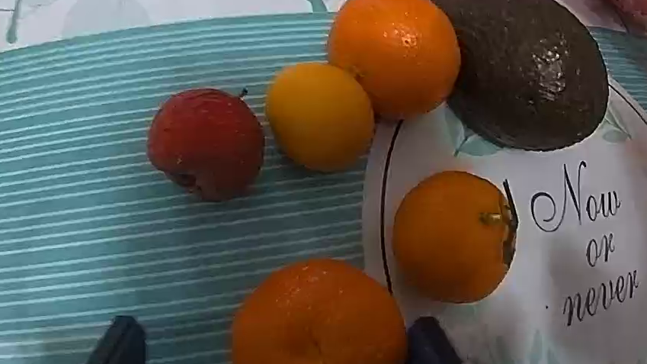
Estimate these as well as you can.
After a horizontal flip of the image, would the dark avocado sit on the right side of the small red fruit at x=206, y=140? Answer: No
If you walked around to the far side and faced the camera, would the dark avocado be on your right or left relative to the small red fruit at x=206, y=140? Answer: Left
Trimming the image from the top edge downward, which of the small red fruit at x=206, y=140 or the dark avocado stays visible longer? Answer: The small red fruit
